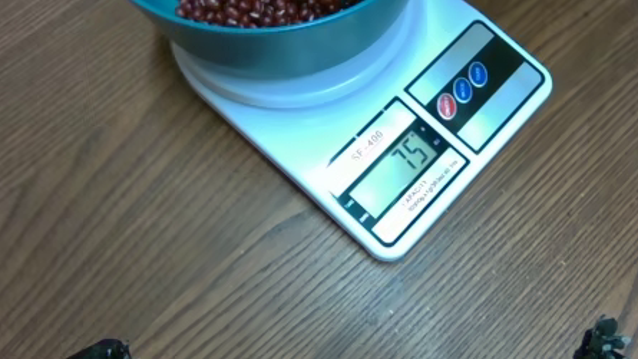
How far away does pixel column 115, row 6 sit from the point where this was shot? Answer: about 33.3 cm
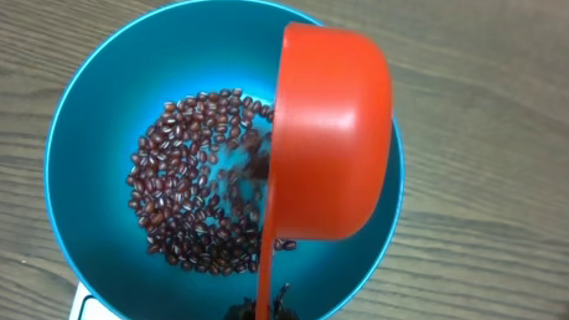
How far away does pixel column 479, row 70 sit from the point where this was shot? Answer: about 32.7 cm
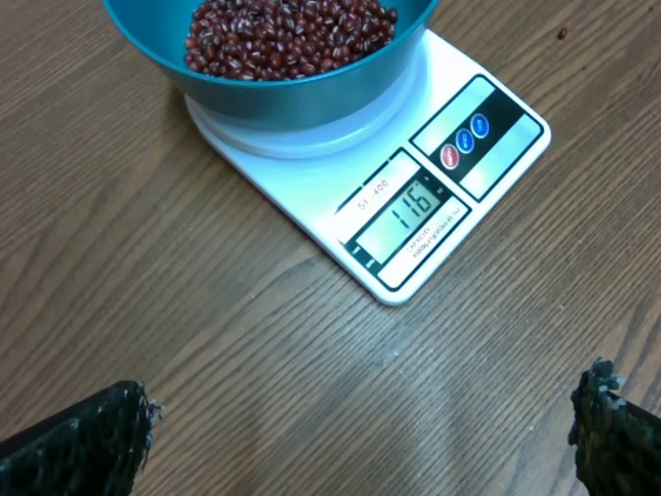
How far away does pixel column 198, row 305 sit from the point where this was shot? Answer: about 26.4 cm
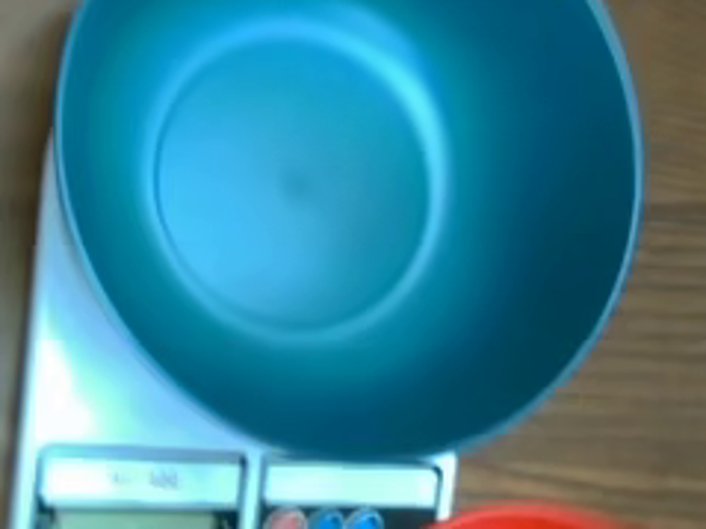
How far away does pixel column 273, row 438 sit from the point where this was shot? Answer: about 24.0 cm
